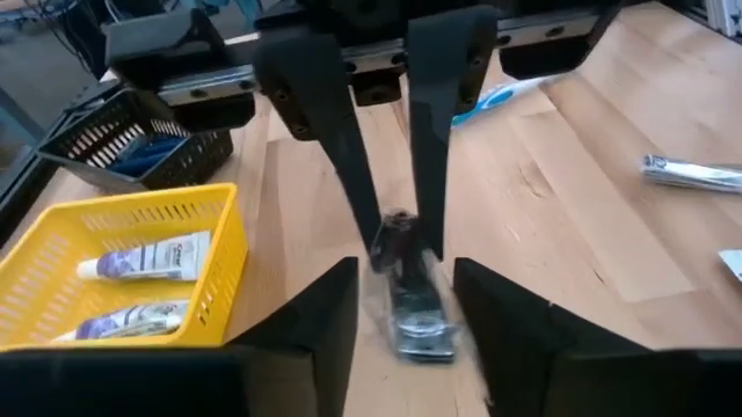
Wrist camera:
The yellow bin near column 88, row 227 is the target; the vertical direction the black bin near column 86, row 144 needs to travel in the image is down.
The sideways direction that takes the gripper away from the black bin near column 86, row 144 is right.
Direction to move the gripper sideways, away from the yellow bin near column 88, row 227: right.
